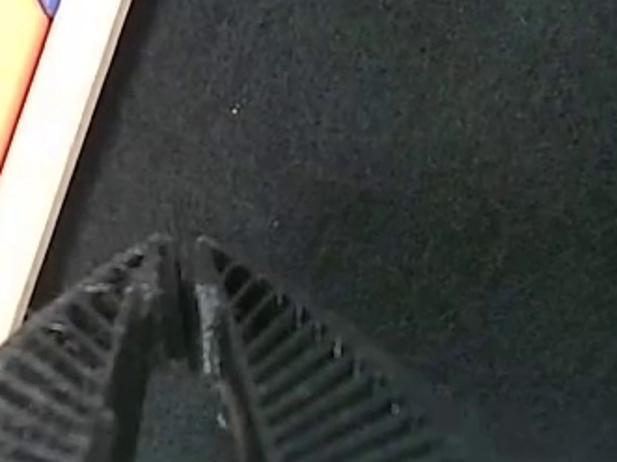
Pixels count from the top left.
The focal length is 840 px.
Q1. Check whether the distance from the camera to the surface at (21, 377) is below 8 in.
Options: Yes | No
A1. Yes

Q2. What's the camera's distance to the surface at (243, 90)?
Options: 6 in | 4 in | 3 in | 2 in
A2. 6 in

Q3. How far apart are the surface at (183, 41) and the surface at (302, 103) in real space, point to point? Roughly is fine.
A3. 1 in

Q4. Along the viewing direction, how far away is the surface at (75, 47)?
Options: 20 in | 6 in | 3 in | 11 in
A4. 6 in

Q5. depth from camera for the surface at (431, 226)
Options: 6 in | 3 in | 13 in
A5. 6 in

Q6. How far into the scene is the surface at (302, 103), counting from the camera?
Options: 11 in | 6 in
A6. 6 in

